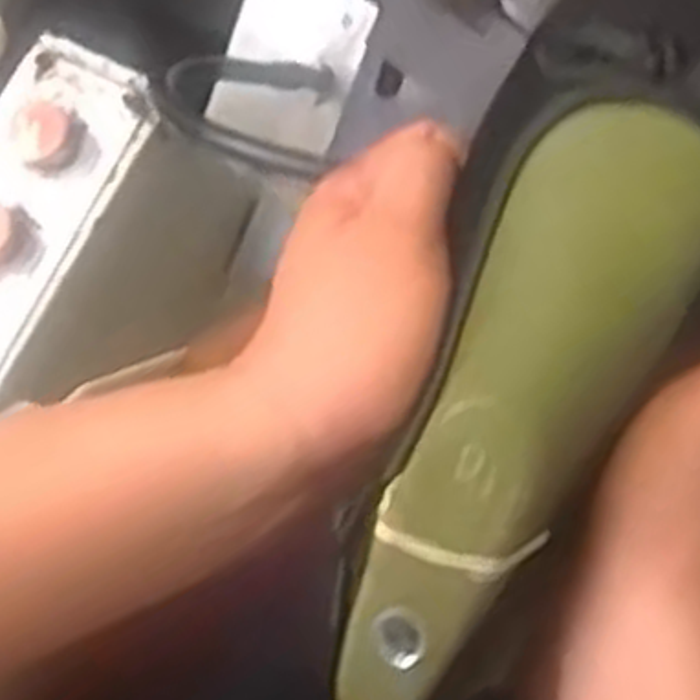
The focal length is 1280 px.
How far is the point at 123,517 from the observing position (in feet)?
1.235

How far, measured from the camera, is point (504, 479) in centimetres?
32.2

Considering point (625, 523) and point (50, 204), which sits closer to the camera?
point (625, 523)

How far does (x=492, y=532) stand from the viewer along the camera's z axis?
0.324 m

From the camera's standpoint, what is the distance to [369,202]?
388mm

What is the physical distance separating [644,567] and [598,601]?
1.6cm

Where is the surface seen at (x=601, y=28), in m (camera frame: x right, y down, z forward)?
(0.072, -0.092, 0.360)

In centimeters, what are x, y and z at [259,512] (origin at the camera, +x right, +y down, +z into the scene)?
(-2.7, 4.9, 39.3)

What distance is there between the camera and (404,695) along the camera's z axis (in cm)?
34.4

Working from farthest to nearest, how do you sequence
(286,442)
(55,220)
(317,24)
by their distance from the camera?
(317,24) → (55,220) → (286,442)

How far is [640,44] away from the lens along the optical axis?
0.353 meters

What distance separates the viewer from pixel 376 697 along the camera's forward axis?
0.346 metres

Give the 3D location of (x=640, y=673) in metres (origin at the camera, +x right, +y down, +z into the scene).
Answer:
(0.075, 0.083, 0.327)

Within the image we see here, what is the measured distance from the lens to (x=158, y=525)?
1.251 feet

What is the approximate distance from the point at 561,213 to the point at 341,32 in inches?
20.52

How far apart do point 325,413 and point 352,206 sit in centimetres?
6.5

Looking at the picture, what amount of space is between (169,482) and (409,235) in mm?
101

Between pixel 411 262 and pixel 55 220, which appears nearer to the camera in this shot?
pixel 411 262

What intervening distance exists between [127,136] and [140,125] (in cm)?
1.3

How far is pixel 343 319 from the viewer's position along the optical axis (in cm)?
37.9

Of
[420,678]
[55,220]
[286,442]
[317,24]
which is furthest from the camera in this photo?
[317,24]

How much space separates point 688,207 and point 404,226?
0.281ft

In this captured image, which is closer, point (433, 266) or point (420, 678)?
point (420, 678)
